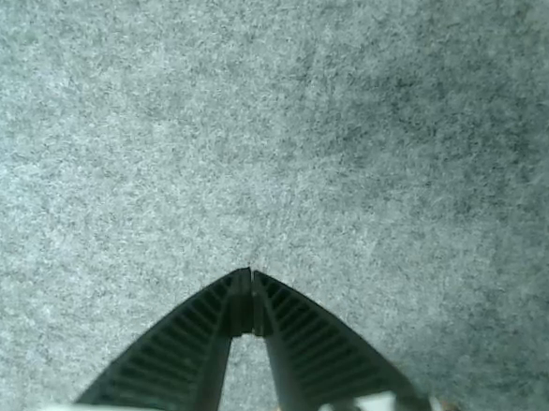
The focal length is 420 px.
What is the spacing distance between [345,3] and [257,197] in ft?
0.30

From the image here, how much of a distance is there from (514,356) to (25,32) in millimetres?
280

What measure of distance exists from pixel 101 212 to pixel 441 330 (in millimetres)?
179

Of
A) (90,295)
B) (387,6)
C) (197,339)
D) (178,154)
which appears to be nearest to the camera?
(197,339)

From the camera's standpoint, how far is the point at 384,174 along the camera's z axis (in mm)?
194

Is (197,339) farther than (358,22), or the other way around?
(358,22)

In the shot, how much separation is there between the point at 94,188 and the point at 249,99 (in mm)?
87

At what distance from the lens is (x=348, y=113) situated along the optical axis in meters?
0.19

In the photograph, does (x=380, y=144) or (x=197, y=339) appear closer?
(x=197, y=339)

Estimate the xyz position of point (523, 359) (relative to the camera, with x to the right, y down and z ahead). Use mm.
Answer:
(127, 79, 215)

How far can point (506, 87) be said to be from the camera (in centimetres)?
18.3

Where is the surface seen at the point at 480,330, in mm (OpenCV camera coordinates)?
(103, 63, 212)

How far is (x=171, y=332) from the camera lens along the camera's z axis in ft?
0.32

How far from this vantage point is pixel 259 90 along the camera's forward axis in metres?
0.19

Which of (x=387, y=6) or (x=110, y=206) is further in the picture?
(x=110, y=206)

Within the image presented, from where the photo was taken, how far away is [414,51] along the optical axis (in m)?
0.18

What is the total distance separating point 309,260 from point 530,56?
13.1 cm

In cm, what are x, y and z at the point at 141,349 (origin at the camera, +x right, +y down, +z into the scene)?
(-2.9, 3.1, 9.2)

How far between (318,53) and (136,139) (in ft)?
0.30

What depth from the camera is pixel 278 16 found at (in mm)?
181

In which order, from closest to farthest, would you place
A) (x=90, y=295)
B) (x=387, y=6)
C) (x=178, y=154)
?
(x=387, y=6) < (x=178, y=154) < (x=90, y=295)

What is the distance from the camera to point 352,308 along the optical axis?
8.32 inches

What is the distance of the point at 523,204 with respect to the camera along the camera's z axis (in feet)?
0.64
